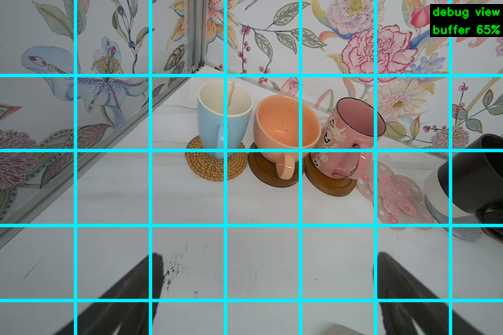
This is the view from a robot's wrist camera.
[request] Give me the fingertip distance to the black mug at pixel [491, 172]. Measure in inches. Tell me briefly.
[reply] The separation between the fingertips and the black mug at pixel [491, 172] measures 12.7 inches.
